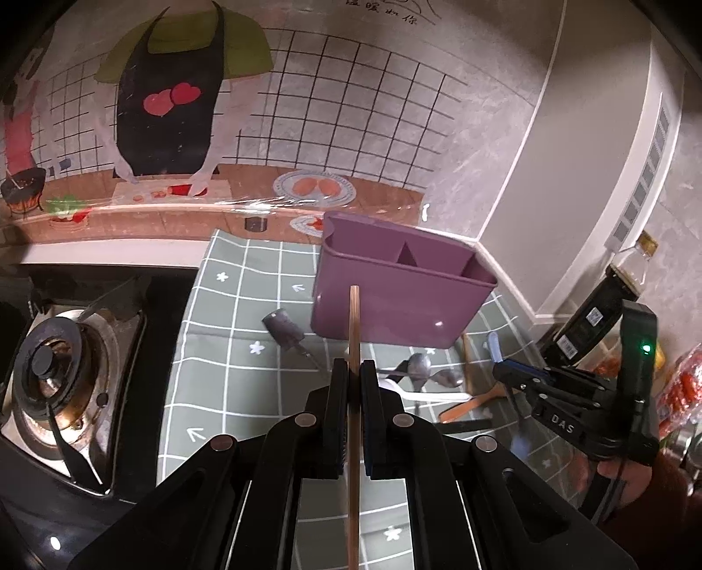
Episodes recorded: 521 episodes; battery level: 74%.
Checking: how far is the green checked table at (237, 350) from the purple utensil holder at (394, 289)? Report lengths in cm. Round it.
16 cm.
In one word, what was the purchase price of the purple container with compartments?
Unknown
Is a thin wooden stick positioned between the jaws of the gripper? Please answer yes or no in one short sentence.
Yes, a thin wooden stick is positioned between the jaws of the gripper.
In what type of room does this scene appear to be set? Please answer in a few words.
A kitchen.
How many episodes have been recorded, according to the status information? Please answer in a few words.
521 episodes.
